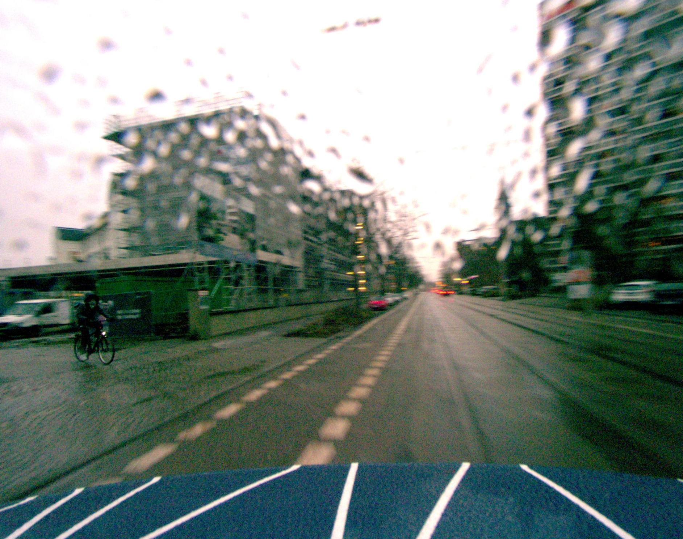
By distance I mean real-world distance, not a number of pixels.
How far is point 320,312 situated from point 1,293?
35.0m

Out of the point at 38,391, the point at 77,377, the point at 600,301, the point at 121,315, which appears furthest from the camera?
the point at 600,301

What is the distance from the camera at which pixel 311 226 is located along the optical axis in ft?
165

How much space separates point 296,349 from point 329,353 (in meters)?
1.58

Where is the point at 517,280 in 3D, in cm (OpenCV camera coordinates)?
(3232, 205, 5895)

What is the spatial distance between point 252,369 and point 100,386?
3064 millimetres

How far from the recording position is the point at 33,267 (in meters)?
35.1

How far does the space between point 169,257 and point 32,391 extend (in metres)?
26.4

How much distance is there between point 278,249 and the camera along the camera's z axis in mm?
37697

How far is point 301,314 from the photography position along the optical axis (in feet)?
75.1

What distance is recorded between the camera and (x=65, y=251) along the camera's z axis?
256 ft

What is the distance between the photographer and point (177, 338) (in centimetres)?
1287

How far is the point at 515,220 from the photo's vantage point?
4013cm

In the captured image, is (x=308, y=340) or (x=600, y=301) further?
(x=600, y=301)

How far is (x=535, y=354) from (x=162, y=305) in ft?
52.7

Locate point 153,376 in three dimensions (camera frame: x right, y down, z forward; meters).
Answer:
(-4.43, 2.54, 7.83)

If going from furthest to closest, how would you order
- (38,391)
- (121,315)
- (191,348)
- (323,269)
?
(323,269), (121,315), (191,348), (38,391)

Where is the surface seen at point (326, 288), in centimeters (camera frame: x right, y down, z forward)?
(-231, 316, 5361)

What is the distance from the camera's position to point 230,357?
9723 mm

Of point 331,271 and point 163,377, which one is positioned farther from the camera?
point 331,271

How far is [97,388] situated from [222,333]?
7.21 metres

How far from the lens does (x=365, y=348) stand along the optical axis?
31.7 feet

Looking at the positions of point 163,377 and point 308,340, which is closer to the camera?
point 163,377
